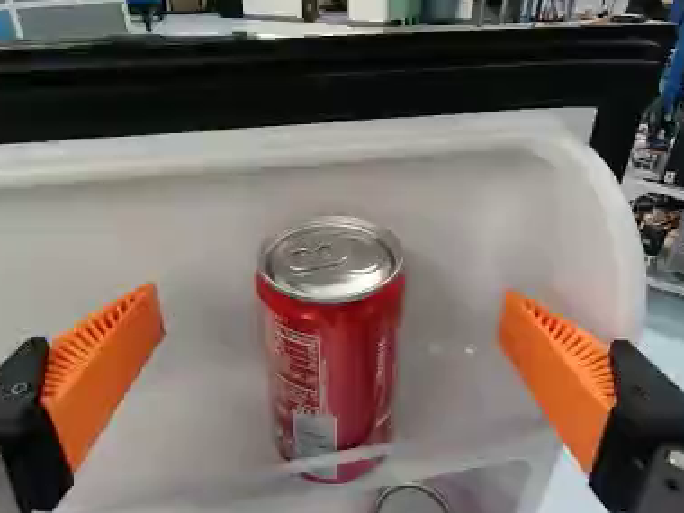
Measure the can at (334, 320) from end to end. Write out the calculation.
Physical size ≈ 9.1 cm
Endpoints: (322, 219), (350, 448)
Size in the image = √((350 - 322)² + (448 - 219)²) = 231 px
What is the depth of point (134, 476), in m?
0.185
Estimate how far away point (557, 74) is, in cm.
17.7
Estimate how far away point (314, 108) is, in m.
0.165
